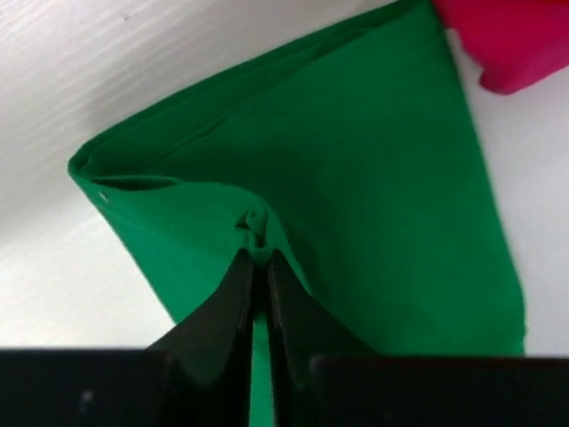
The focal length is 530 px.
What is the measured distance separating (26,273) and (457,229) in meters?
0.213

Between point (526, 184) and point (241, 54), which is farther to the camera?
point (526, 184)

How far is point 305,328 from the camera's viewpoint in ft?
0.301

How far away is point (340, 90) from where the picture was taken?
0.222 meters

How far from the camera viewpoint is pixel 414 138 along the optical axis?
0.231 metres

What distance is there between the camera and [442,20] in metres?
0.213

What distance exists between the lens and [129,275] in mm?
262

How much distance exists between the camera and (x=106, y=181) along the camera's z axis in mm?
226

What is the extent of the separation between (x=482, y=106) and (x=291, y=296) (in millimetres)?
160

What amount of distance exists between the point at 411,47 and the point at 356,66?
2.3cm

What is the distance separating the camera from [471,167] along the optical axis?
23.7 centimetres

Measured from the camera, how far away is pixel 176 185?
21.5cm

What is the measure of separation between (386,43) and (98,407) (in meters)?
0.207

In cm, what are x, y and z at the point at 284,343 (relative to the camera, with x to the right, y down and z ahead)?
(0.0, 2.1, 8.6)

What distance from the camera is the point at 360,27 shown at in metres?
0.215

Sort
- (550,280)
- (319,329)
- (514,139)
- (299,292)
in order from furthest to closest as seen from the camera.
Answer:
1. (550,280)
2. (514,139)
3. (299,292)
4. (319,329)

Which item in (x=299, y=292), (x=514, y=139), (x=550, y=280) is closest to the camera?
(x=299, y=292)

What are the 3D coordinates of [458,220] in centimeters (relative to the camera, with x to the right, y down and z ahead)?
(8.0, 0.3, 24.4)

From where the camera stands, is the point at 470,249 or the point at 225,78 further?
the point at 470,249

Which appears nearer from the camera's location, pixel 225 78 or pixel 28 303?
pixel 225 78

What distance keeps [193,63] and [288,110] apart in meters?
0.045

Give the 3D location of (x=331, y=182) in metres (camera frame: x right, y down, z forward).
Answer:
(0.021, -0.014, 0.237)

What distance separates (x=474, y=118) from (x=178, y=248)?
14.1cm
